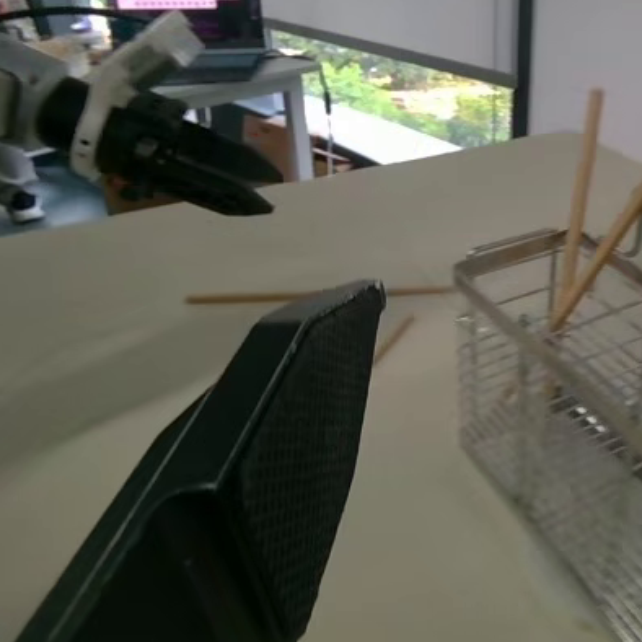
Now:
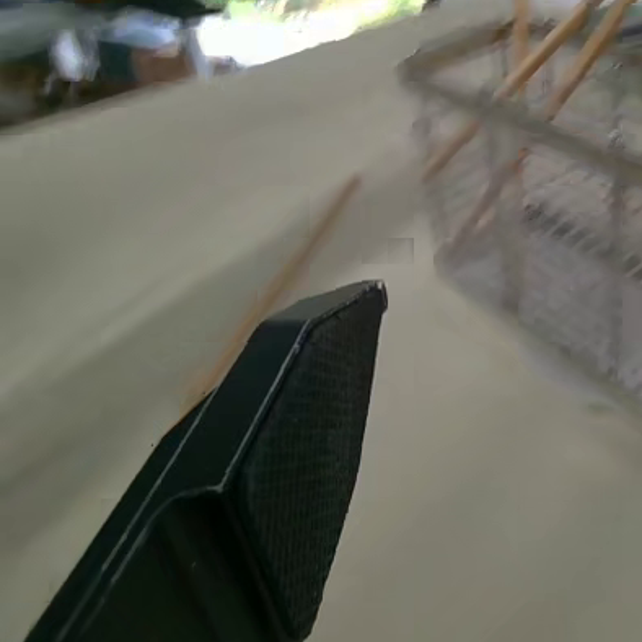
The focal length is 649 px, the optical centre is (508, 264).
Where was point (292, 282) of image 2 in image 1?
hidden
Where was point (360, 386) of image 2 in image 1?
on the gripper
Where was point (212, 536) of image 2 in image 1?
on the gripper
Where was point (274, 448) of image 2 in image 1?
on the gripper
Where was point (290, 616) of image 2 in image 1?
on the gripper
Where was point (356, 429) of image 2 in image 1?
on the gripper
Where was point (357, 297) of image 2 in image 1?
on the gripper
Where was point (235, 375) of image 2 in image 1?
on the gripper
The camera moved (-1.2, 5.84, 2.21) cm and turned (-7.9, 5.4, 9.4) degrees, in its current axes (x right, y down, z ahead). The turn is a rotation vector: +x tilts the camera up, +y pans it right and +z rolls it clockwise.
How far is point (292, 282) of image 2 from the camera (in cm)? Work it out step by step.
Match in image 1: hidden, so can't triangulate
Depth by eye ≈ 40.9 cm
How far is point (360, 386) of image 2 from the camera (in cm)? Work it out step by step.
Match in image 1: it moves with the camera, so can't triangulate
Depth by eye ≈ 9.1 cm
